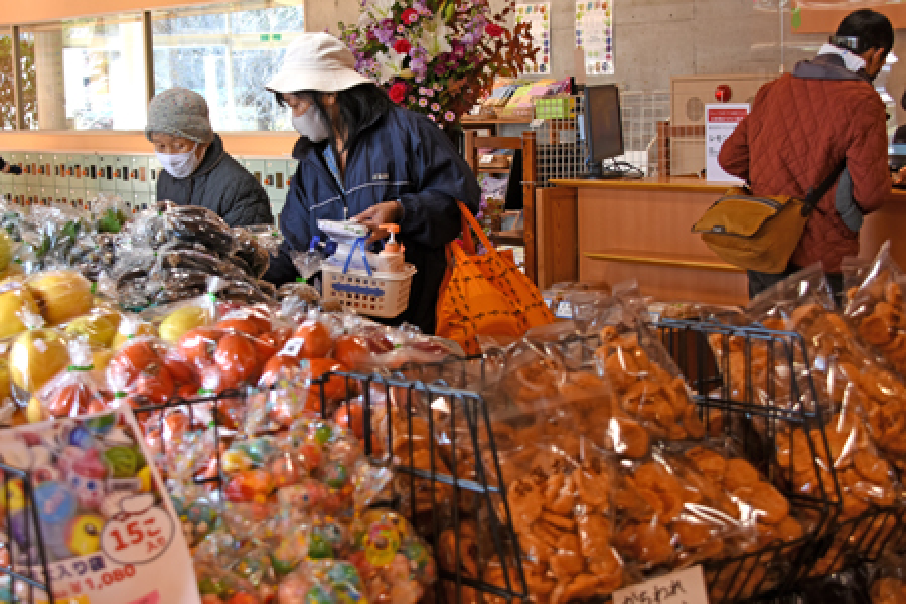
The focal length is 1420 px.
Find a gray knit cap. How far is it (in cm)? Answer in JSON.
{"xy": [180, 115], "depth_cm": 451.5}
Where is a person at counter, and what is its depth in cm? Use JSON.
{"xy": [367, 168], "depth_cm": 410.5}
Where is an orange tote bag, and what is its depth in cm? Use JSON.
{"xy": [486, 292], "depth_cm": 401.0}
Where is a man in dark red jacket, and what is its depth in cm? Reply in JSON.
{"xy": [822, 141], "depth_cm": 480.1}
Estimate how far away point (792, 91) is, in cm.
488.8
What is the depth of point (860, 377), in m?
2.748
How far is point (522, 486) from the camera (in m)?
2.450
